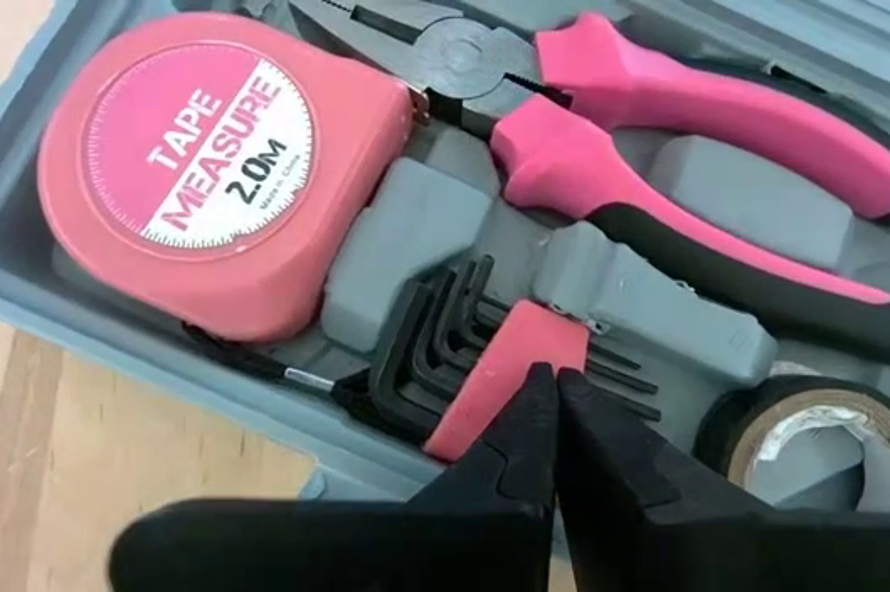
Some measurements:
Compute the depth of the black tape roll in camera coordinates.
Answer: Approximately 10.3 cm.
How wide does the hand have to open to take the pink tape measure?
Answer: Around 5.5 cm, I'd say.
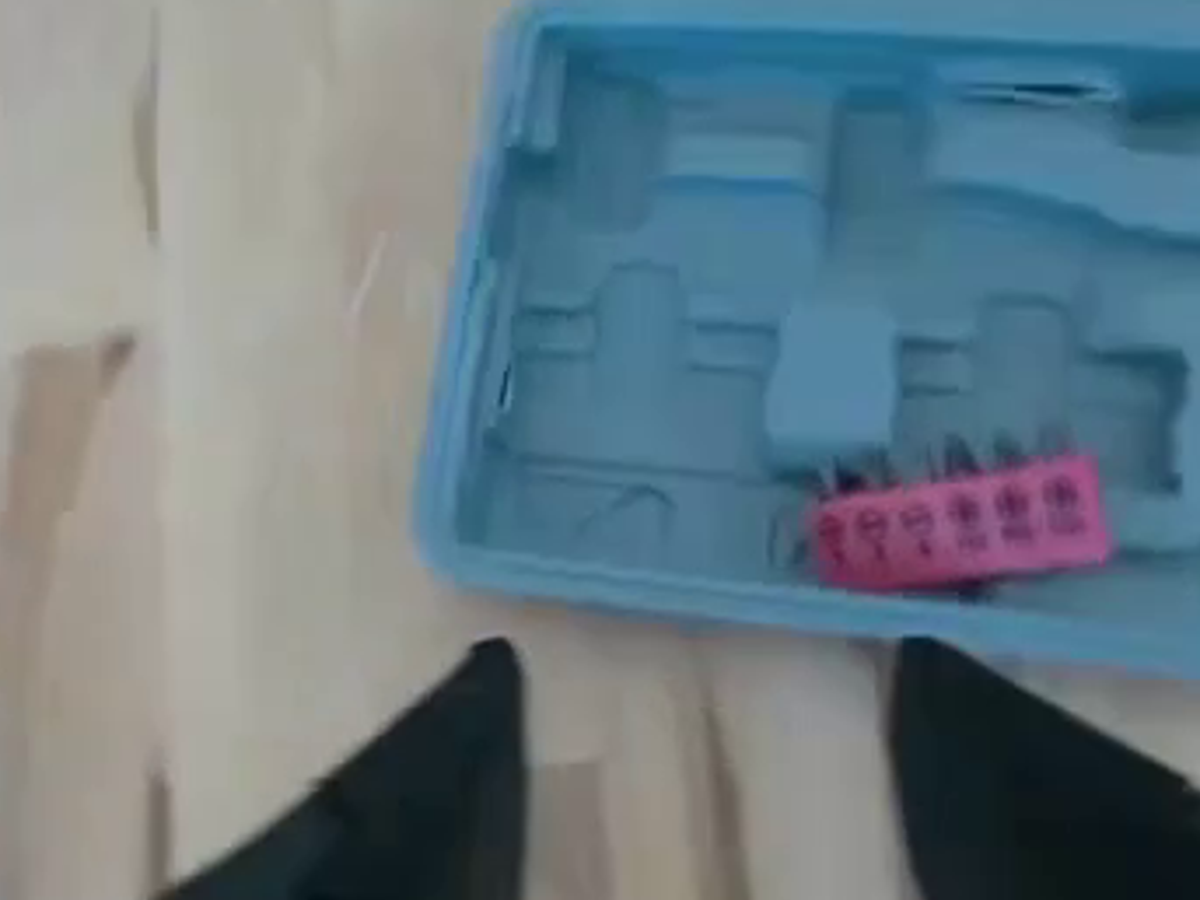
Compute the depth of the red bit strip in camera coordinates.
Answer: Approximately 19.7 cm.
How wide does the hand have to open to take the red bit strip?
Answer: Around 2.0 cm, I'd say.
